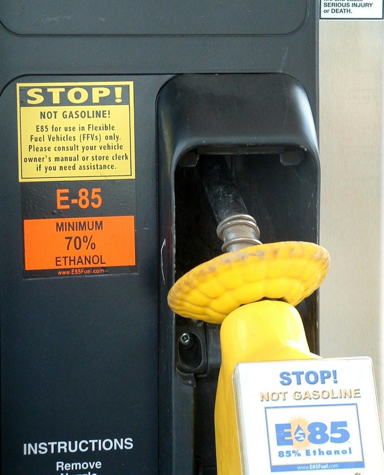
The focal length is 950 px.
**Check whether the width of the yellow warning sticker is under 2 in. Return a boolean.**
false

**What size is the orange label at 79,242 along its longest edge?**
Looks like 3.3 in.

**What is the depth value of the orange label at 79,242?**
Depth: 28.3 in.

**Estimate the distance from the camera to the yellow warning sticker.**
Around 28.1 in.

